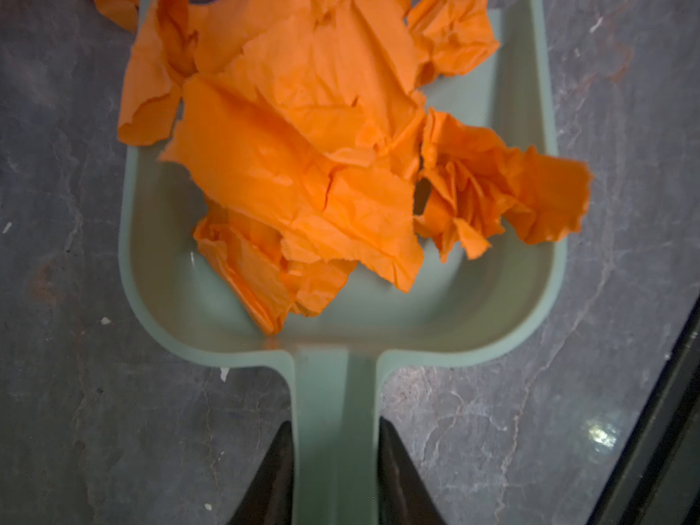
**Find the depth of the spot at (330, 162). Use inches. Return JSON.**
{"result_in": 3.6}

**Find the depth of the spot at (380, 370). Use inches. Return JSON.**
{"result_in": 3.2}

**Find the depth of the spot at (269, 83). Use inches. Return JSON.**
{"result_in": 3.3}

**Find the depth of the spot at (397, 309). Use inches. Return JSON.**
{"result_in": 4.8}

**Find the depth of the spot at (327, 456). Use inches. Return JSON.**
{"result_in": 3.1}

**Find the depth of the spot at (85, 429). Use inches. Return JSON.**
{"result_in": 5.0}

